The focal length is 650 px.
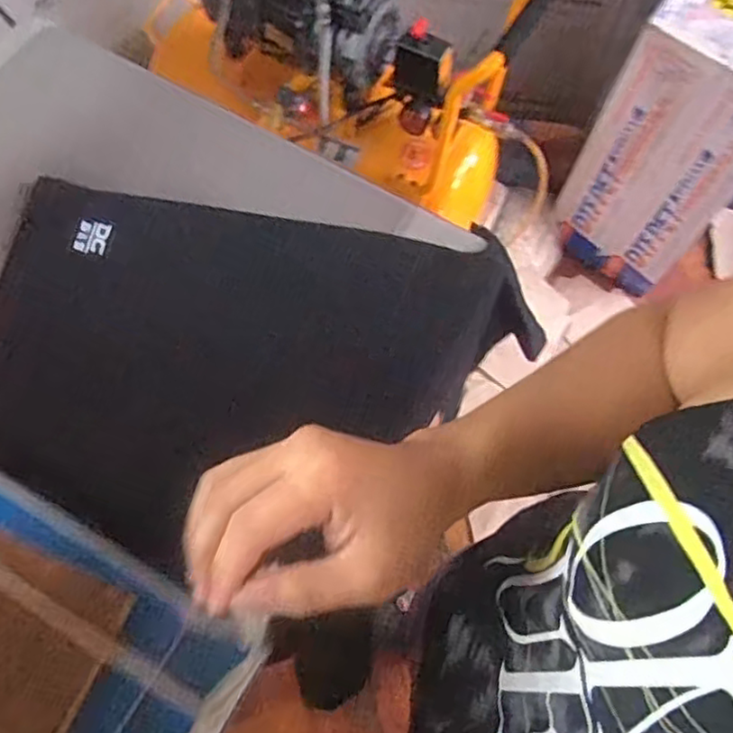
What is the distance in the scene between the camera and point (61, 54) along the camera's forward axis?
75.0 centimetres

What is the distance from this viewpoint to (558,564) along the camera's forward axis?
32.5cm

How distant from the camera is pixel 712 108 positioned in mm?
1203

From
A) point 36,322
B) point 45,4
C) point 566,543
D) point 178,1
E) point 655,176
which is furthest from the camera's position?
point 655,176

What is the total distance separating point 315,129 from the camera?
1189 mm

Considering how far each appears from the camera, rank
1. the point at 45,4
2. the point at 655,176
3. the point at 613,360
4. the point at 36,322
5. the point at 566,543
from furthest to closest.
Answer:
the point at 655,176 → the point at 45,4 → the point at 36,322 → the point at 613,360 → the point at 566,543

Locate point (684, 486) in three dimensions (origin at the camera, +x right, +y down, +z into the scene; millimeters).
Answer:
(124, 47, 248)

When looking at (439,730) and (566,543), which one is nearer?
(566,543)

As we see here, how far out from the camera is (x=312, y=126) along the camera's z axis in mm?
1190

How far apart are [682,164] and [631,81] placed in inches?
8.08

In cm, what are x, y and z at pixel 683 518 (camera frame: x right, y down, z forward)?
(12.0, 5.8, 24.1)

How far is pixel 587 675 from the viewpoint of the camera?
0.276m

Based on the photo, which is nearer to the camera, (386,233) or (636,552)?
(636,552)

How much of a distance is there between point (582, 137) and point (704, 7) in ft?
2.468

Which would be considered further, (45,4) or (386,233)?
(45,4)

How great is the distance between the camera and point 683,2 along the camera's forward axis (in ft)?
3.948

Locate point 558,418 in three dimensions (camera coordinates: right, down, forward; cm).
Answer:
(11.5, 3.2, 38.4)

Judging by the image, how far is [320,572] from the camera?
0.960 ft

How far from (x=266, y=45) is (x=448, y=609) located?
0.982 m

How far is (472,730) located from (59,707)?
0.235 metres

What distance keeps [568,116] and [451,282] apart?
149.1 centimetres

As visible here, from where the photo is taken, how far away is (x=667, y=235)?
1.513 metres

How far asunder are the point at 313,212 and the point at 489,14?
1243 millimetres
